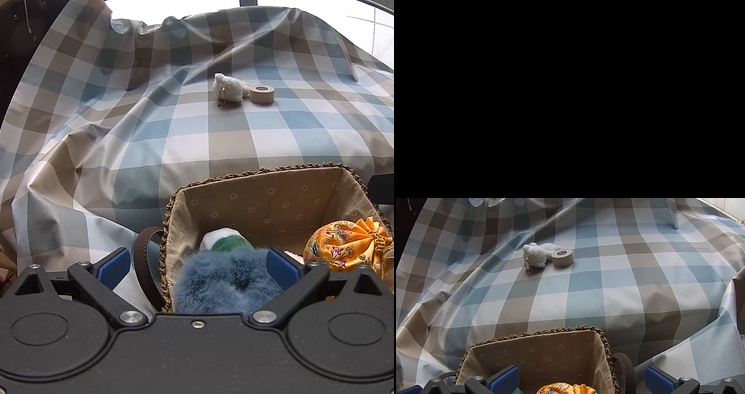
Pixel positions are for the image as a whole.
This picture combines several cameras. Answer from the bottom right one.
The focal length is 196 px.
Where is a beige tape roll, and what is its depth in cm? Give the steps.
Location: (563, 257)
Edges: (552, 259), (573, 256)
Size in the image = √((573 - 552)² + (259 - 256)²) = 21 px
Actual size ≈ 4.7 cm
Distance from the camera = focal length × actual size / size in the image = 196 × 4.7 / 21 = 43.9 cm
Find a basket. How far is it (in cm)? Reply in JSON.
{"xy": [537, 334], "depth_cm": 28.6}
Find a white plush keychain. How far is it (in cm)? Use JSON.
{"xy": [538, 252], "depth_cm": 40.3}
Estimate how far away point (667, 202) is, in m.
0.529
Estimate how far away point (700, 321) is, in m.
0.287
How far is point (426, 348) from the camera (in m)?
0.304
